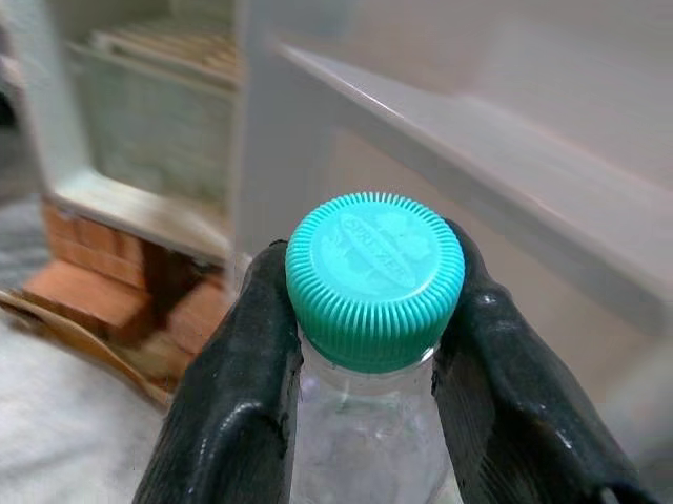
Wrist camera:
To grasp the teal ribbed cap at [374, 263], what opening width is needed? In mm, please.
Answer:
My estimate is 30mm.
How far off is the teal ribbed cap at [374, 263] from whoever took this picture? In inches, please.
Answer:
I'd say 2.9in.
